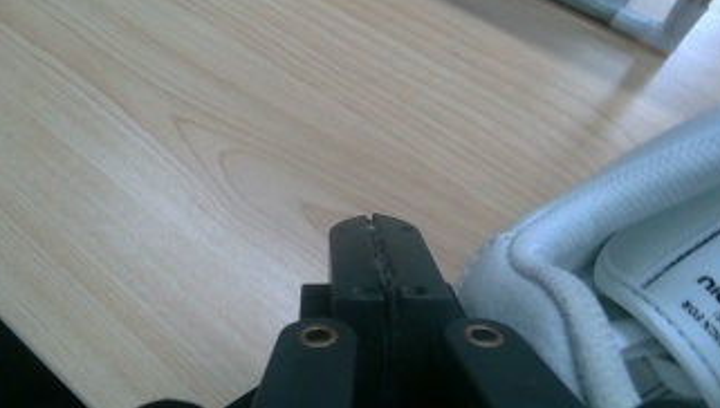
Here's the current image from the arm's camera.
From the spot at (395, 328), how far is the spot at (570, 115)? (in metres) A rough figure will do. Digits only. 0.20
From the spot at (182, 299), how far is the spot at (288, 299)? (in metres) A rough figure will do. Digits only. 0.04
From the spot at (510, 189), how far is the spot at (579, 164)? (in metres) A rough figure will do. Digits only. 0.04
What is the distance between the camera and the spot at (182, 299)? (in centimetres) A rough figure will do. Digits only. 17
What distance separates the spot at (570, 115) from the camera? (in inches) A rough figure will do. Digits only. 9
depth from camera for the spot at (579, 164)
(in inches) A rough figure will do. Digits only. 9
